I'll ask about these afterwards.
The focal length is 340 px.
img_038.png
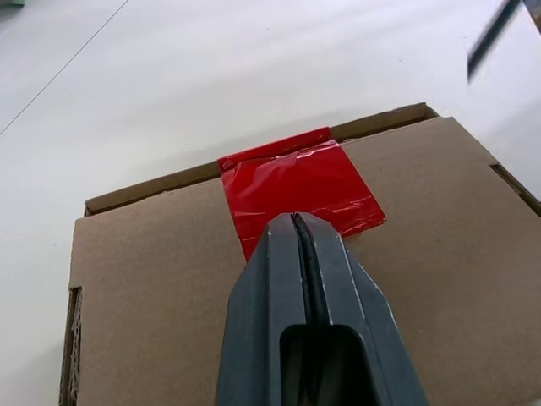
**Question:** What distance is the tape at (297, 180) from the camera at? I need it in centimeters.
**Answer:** Around 11.6 cm.

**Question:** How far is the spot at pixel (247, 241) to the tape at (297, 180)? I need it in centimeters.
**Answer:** It's about 2.9 cm.

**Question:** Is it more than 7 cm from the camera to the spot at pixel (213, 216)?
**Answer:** Yes.

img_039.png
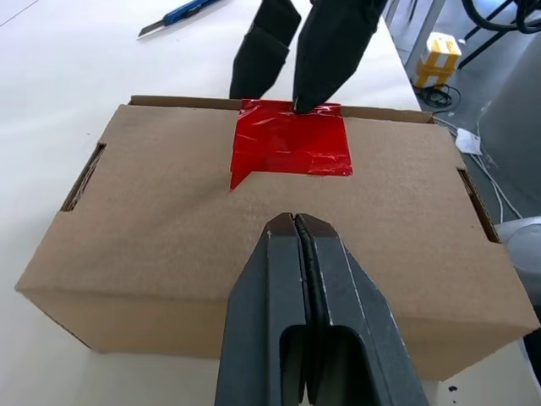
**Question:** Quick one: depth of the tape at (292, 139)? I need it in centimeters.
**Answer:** The camera is 13.5 cm from the tape at (292, 139).

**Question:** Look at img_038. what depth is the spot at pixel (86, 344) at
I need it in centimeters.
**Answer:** The camera is 9.2 cm from the spot at pixel (86, 344).

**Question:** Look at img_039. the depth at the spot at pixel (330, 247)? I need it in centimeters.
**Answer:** The spot at pixel (330, 247) sits about 7.6 cm away.

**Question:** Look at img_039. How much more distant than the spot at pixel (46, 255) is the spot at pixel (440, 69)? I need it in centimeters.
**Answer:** Roughly 122.7 cm.

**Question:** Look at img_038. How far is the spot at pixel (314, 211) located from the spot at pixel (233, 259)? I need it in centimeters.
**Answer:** Roughly 2.9 cm in a straight line.

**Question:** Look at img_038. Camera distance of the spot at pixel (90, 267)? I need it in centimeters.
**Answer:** Depth: 10.7 cm.

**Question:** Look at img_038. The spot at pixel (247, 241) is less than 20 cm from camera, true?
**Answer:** Yes.

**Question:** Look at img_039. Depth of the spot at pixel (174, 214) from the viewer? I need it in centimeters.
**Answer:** The camera is 10.9 cm from the spot at pixel (174, 214).

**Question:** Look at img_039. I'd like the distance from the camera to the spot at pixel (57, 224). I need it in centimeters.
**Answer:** The camera is 10.9 cm from the spot at pixel (57, 224).

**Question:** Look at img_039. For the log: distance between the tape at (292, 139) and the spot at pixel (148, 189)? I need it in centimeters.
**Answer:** Estimated: 5.8 cm.

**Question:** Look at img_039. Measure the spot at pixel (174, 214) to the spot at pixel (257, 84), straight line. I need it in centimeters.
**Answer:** Just about 10.9 cm.

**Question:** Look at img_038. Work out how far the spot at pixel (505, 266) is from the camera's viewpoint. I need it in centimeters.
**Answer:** Looks like 9.0 cm.

